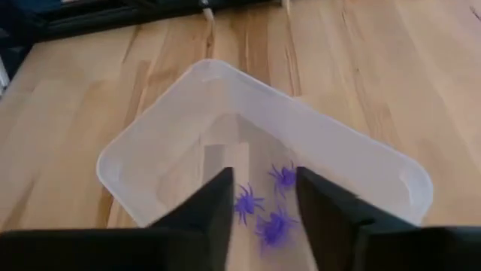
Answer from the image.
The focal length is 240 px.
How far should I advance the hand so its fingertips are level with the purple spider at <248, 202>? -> 0.08 metres
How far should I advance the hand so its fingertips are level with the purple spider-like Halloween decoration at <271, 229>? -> 0.06 metres
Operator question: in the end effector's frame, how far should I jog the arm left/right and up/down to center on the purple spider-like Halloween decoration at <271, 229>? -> 0.01 metres right; 0.08 metres down
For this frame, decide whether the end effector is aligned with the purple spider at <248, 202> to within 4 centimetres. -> no
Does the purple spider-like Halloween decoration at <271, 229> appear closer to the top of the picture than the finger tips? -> no
